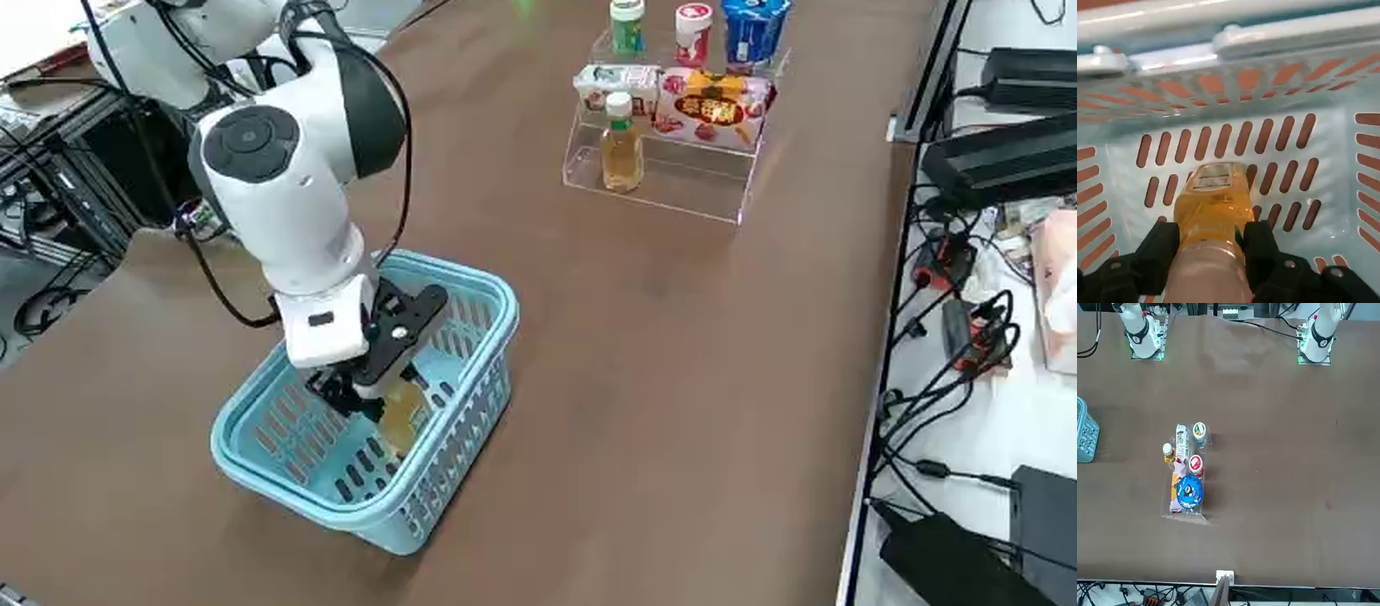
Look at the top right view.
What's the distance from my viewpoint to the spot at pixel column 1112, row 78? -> 3.7in.
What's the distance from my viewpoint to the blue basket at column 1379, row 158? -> 8.0in.
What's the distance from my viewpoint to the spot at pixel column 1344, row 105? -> 9.5in.
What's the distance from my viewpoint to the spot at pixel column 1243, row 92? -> 6.9in.
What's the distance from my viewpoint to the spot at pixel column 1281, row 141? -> 10.2in.
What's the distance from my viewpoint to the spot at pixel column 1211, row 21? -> 3.0in.
